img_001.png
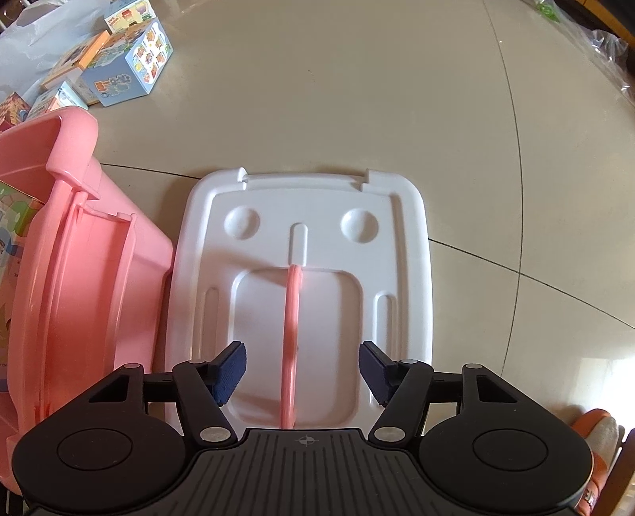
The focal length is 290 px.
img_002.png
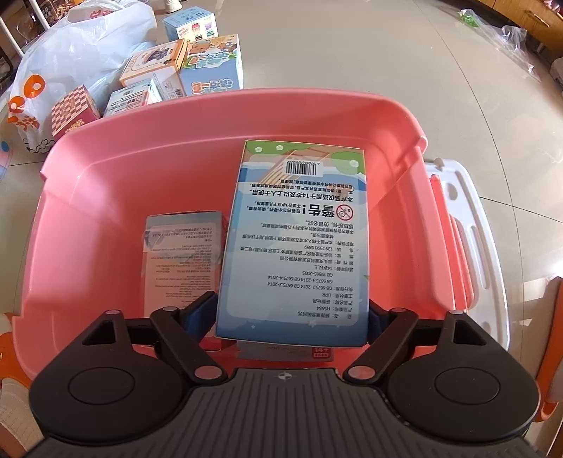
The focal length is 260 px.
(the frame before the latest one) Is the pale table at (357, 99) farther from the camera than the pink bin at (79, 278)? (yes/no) yes
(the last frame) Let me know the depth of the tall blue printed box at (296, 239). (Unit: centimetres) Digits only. 12.2
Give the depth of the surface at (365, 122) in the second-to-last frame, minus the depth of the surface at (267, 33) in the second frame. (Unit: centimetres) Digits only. -17.3
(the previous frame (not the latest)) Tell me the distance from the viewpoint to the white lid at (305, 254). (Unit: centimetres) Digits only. 21.0
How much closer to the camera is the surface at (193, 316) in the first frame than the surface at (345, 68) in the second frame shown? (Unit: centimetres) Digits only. 17.4
